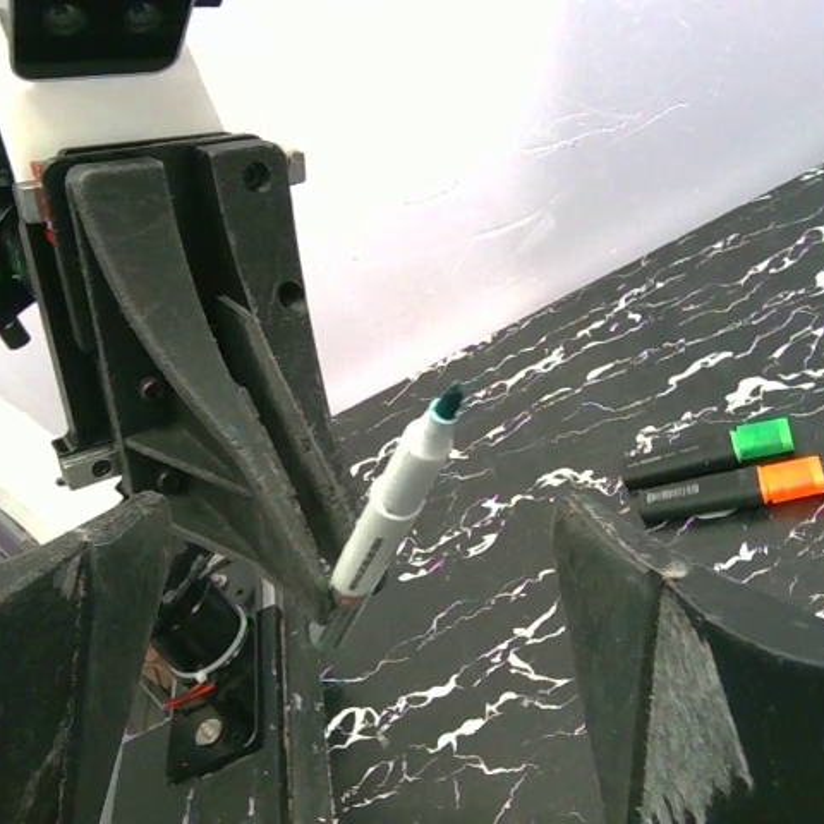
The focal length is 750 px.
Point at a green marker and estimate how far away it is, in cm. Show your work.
Location: (713, 454)
Endpoints: (624, 475), (790, 434)
Span in the image = √((790 − 624)² + (475 − 434)²) = 171 px
Actual span ≈ 10.5 cm
Depth = focal length × actual span ÷ span in the image = 750 × 10.5 ÷ 171 = 46.1 cm
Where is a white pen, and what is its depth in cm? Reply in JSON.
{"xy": [404, 484], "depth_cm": 13.0}
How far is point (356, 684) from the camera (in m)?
0.480
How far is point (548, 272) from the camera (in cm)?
76.6
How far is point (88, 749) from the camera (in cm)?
10.5
